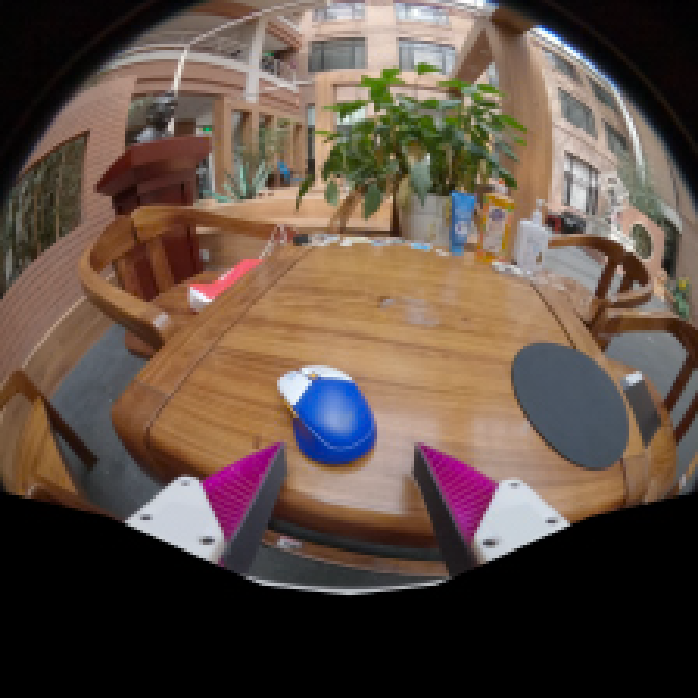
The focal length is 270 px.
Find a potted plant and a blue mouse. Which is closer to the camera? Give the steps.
Potted plant: pixel (422, 141), depth: about 84.1 cm
Blue mouse: pixel (334, 419), depth: about 19.9 cm
Depths: 19.9 < 84.1
Answer: blue mouse
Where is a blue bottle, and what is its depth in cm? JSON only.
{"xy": [465, 222], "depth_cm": 57.0}
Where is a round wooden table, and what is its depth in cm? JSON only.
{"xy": [406, 328], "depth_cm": 35.0}
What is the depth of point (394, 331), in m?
0.343
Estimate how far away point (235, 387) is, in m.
0.261
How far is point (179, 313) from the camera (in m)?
0.734
